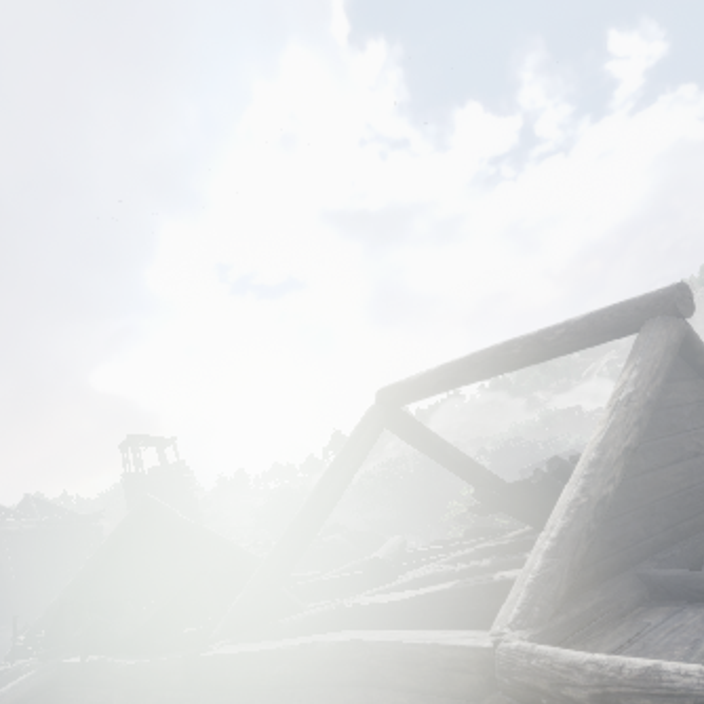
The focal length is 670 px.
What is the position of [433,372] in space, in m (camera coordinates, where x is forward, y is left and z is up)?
(11.12, -1.21, -0.42)

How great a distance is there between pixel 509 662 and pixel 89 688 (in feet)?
26.2

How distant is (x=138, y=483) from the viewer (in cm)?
3862

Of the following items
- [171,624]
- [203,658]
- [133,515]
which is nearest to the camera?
[203,658]

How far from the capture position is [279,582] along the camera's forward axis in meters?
9.04

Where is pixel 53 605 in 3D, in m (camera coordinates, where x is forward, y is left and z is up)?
(15.10, 7.35, -6.31)

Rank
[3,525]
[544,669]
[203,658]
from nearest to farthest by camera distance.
1. [544,669]
2. [203,658]
3. [3,525]

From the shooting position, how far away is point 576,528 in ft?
19.7

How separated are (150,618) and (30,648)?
576cm

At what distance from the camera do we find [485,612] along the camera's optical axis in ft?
25.0

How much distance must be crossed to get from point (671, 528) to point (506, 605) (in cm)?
285

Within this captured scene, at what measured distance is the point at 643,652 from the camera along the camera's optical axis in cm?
493

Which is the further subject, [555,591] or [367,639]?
[367,639]

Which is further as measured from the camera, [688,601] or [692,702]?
[688,601]

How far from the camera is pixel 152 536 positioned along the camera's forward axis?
58.6 ft

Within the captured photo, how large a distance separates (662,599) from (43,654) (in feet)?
36.4

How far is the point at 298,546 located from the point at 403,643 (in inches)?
165

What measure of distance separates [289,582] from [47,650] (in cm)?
553

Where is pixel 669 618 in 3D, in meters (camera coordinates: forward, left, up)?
(5.64, -2.50, -2.20)

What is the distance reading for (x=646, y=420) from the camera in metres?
7.33

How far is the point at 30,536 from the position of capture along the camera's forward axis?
37.4 meters

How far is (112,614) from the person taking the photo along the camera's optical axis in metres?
12.8

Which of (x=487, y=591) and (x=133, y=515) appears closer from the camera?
(x=487, y=591)
